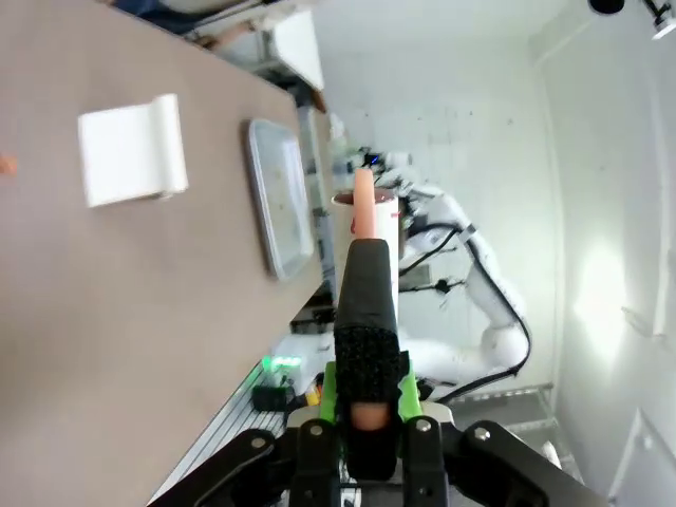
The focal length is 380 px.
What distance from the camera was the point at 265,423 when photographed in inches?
38.70

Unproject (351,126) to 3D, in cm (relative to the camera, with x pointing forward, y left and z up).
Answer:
(371.9, -13.4, 134.4)

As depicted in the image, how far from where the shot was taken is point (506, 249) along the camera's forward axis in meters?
3.638

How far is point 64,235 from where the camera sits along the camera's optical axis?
31.0 centimetres

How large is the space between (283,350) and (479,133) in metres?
3.231

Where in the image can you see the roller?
(364,217)

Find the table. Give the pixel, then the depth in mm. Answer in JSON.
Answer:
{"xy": [95, 339], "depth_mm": 337}

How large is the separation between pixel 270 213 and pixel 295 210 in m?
0.178

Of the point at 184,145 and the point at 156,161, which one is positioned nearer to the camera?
the point at 156,161

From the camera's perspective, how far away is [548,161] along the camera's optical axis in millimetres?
3356

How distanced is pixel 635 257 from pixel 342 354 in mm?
2735

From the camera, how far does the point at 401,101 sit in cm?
358.0

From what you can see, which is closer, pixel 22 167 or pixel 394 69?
pixel 22 167

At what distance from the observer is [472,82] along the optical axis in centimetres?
338.3

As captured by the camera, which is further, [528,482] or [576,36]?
[576,36]

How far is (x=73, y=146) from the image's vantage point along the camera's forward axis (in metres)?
0.322

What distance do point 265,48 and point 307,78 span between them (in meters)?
0.208

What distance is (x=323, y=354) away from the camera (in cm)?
105.8

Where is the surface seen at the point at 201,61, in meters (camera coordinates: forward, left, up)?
(0.588, 0.242, 0.350)
